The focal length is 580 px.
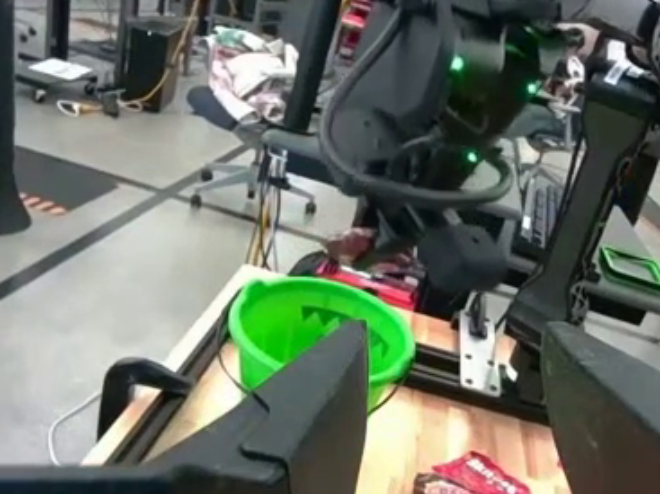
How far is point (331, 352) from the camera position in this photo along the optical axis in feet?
0.30

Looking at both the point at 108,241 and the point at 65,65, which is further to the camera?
the point at 65,65

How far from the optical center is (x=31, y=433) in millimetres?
1588

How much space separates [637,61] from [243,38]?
111.81 inches

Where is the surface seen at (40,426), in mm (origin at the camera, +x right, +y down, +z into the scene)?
(-746, 469, 1618)

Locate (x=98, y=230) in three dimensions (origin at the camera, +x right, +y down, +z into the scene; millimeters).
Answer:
(-974, -69, 2616)

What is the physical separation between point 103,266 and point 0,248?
1.202 ft

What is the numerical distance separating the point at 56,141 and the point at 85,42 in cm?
168.4

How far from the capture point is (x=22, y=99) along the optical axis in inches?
151.90

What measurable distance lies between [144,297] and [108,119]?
2.06 metres

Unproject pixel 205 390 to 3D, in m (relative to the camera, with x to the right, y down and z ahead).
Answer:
(-0.124, 0.147, 0.617)

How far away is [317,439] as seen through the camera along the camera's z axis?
0.218 ft

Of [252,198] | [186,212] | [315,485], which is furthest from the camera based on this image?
[252,198]

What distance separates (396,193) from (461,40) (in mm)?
100

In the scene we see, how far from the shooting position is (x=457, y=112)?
344 mm

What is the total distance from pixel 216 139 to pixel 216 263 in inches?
65.62

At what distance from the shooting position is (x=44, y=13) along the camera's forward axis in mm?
4240

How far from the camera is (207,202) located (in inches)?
123.26

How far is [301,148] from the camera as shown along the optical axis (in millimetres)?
1027

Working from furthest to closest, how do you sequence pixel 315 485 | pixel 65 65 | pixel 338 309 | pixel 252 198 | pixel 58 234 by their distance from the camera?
pixel 65 65, pixel 252 198, pixel 58 234, pixel 338 309, pixel 315 485

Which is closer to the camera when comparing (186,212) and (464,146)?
(464,146)

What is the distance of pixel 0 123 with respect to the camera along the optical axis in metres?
2.29

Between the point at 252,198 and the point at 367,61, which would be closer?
the point at 367,61
